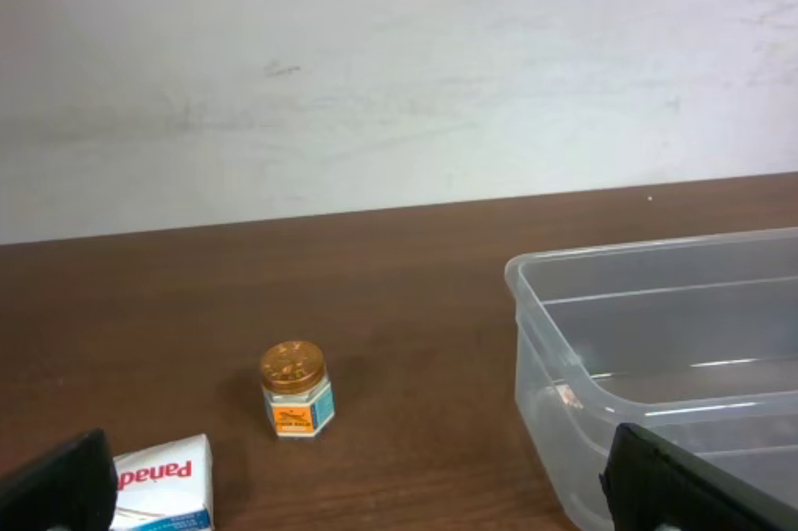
To fit around the jar, the fingers should spread 0.039 meters.
Physically, the jar is about 0.058 meters in length.
